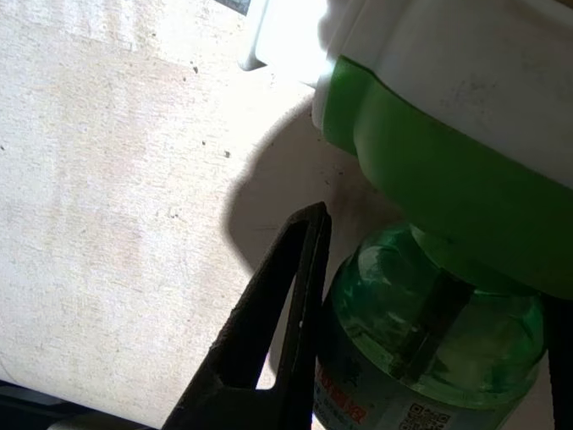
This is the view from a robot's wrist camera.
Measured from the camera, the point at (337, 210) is 13.6cm away.
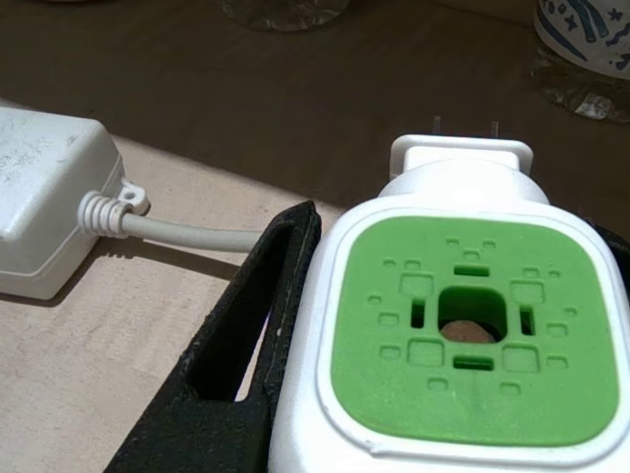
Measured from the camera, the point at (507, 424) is 6.8cm away.
